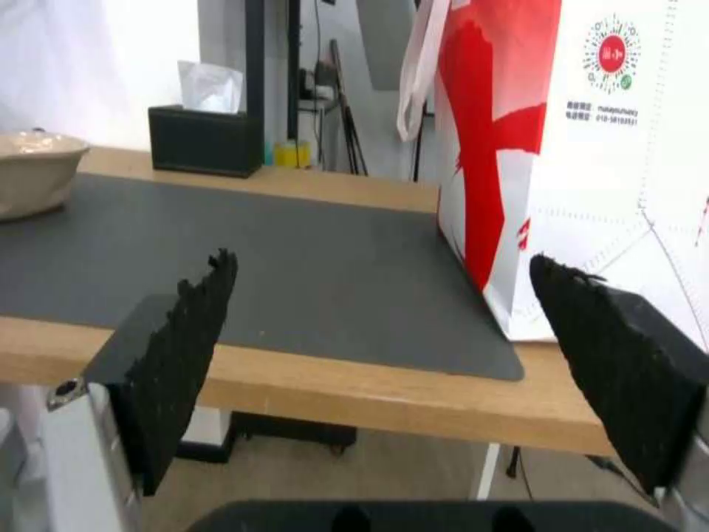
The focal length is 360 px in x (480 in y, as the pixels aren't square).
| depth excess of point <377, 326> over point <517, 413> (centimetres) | 7.2 |
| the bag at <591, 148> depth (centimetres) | 29.3 |
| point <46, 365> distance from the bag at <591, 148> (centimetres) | 45.8 |
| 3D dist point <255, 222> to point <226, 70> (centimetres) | 35.3 |
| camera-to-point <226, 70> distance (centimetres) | 74.9 |
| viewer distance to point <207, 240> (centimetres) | 47.4 |
